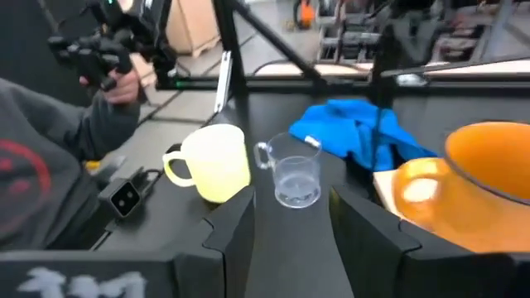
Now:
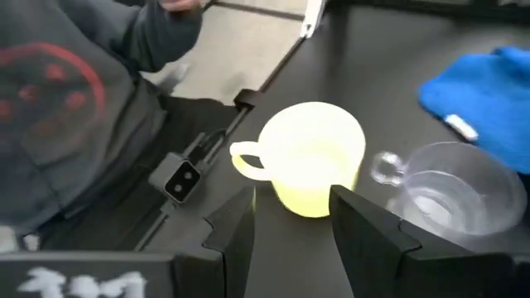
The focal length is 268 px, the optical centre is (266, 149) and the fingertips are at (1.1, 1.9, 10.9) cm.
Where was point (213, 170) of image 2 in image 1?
[149, 196]
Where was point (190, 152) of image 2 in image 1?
[132, 177]
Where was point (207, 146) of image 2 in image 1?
[145, 178]
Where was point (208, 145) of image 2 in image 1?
[145, 177]
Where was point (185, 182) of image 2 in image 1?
[127, 199]
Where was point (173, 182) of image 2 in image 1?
[118, 197]
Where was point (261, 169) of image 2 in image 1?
[186, 180]
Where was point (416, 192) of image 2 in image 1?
[288, 176]
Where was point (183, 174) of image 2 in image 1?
[126, 192]
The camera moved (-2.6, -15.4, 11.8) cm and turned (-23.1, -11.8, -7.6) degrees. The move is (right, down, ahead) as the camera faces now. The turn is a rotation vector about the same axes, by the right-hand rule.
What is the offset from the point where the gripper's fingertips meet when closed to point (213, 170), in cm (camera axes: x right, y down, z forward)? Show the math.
In image 1: (149, 196)
Lens distortion: small
With the camera's turn undone = (149, 196) rotated by (23.1, 11.8, 7.6) degrees = (211, 75)
Parallax in y = 75 − 170 = -95 px
Pixels from centre = 75 − 149 = -74 px
Depth = (focal length × move down − pixels from centre × move ahead) ÷ parallax = (268 × (-15.4) − (-74) × 11.8) ÷ (-95) = (-4127.2 − (-873.2)) ÷ (-95) = -3254 ÷ (-95) = 34.3 cm
Right of the camera ≈ -6.9 cm
Down from the camera ≈ 2.8 cm
Offset = (right, down, depth) − fingertips = (-6.9, 2.8, 34.3) − (1.1, 1.9, 10.9) = (-8.0, 0.9, 23.4) cm
Between the fingers? no
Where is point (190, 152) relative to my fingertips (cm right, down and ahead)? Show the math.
In image 1: (132, 177)
Lens distortion: small
With the camera's turn undone = (132, 177) rotated by (23.1, 11.8, 7.6) degrees = (196, 54)
Parallax in y = 54 − 152 = -98 px
Pixels from centre = 54 − 149 = -95 px
Depth = (focal length × move down − pixels from centre × move ahead) ÷ parallax = (268 × (-15.4) − (-95) × 11.8) ÷ (-98) = (-4127.2 − (-1121)) ÷ (-98) = -3006.2 ÷ (-98) = 30.7 cm
Right of the camera = (x − centre x) × depth ÷ focal length = (190 − 266) × 30.7 ÷ 268 = -8.7 cm
Down from the camera = (y − centre y) × depth ÷ focal length = (152 − 149) × 30.7 ÷ 268 = 0.3 cm
Offset = (right, down, depth) − fingertips = (-8.7, 0.3, 30.7) − (1.1, 1.9, 10.9) = (-9.8, -1.6, 19.8) cm
Between the fingers? no
